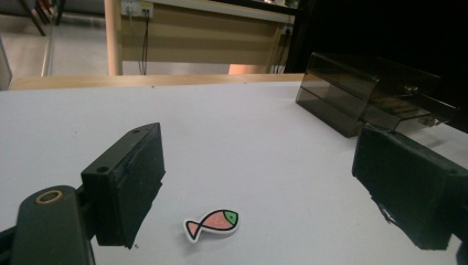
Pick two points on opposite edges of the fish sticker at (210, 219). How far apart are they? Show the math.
Real size ≈ 1.7 cm
Opposite edges: (208, 213), (214, 232)
Size in the image = √((214 − 208)² + (232 − 213)²) = 20 px
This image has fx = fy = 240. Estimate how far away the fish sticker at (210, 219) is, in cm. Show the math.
Distance from the camera = focal length × real size ÷ size in the image = 240 × 1.7 ÷ 20 = 20.4 cm
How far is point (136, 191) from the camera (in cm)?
7.5
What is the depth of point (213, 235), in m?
0.199
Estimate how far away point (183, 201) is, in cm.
22.3
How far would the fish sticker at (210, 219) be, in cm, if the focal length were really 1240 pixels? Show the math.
Distance from the camera = focal length × real size ÷ size in the image = 1240 × 1.7 ÷ 20 = 105.4 cm
